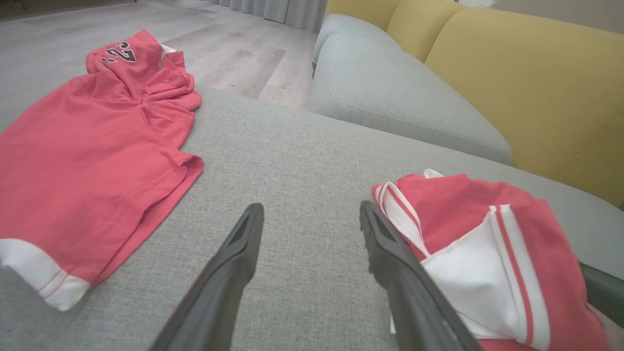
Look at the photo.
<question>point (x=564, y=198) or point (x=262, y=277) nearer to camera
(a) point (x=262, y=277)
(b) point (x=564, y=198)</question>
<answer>a</answer>
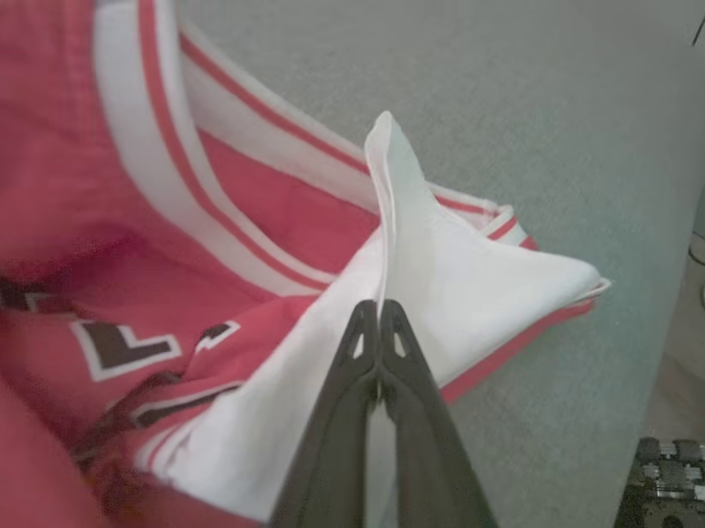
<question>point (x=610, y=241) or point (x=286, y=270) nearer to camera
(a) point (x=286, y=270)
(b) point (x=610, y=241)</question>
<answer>a</answer>
